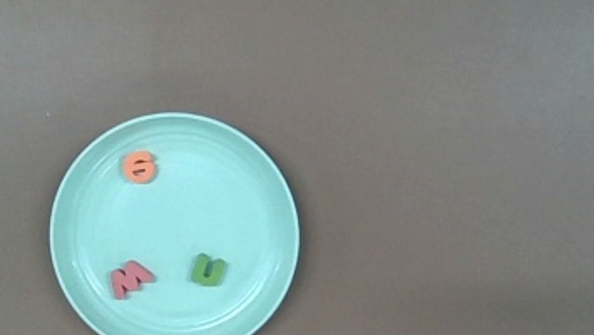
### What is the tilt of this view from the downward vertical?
around 4°

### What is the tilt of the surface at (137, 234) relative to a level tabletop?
around 2°

